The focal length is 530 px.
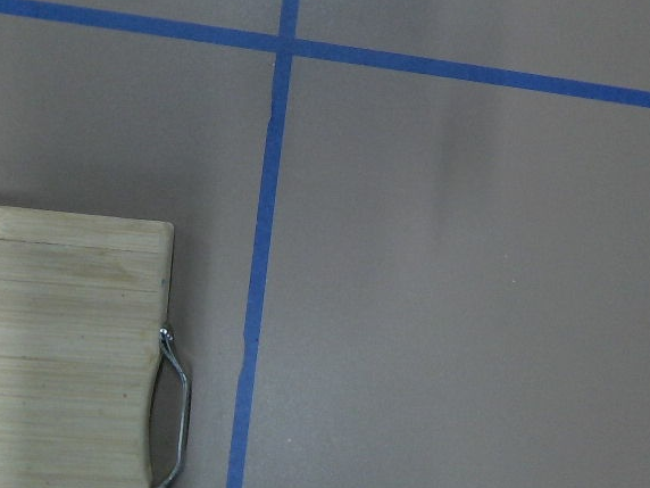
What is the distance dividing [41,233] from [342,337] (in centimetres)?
19.0

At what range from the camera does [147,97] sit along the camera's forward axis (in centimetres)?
32.5

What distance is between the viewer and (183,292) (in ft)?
1.094

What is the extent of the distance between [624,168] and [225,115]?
26.6 cm

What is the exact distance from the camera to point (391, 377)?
346 mm

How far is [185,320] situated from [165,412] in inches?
2.35

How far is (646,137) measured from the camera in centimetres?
34.7

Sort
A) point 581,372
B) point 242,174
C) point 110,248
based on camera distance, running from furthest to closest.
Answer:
point 581,372, point 242,174, point 110,248

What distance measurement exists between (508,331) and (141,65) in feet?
0.951

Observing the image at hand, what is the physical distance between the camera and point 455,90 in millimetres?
337

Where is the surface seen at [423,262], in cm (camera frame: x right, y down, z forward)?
(6.5, 1.2, 34.3)

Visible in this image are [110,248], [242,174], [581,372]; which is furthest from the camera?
[581,372]

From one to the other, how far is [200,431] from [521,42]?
32.6 cm

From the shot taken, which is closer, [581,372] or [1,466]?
[1,466]

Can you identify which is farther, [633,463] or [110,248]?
[633,463]

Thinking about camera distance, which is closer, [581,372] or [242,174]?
[242,174]

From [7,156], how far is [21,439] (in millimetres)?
169

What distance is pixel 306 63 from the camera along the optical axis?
1.083 feet

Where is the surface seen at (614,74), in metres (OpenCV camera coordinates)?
(0.192, -0.113, 0.343)

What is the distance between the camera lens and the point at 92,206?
32.7cm

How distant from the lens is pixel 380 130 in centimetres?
33.6

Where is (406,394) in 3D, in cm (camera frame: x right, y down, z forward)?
(5.4, 10.0, 34.7)

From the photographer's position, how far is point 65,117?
1.059ft
